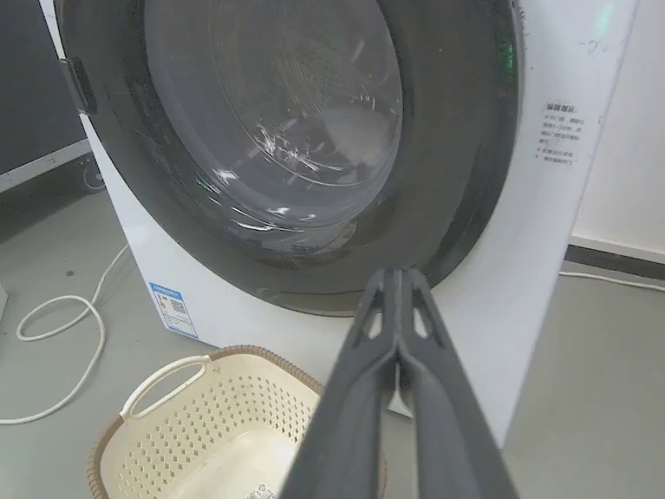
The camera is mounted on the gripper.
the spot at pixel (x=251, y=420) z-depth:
0.642 m
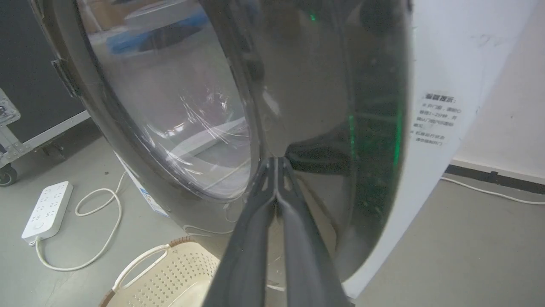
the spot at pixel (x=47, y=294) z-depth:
0.496 m
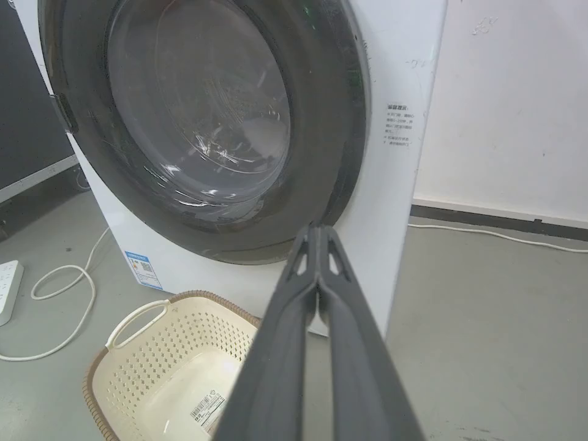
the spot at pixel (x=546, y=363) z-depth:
0.559 m
